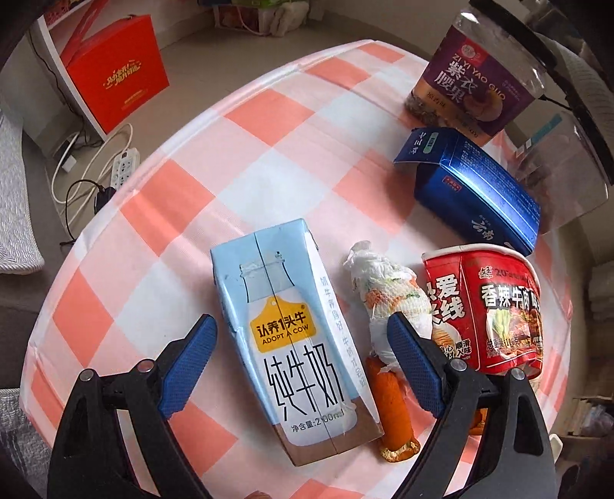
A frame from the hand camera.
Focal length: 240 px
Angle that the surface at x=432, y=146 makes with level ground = 44°
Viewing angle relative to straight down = 18°
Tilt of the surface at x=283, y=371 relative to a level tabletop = 7°
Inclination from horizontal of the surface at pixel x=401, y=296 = 17°
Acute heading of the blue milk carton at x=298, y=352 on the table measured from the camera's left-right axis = 70°
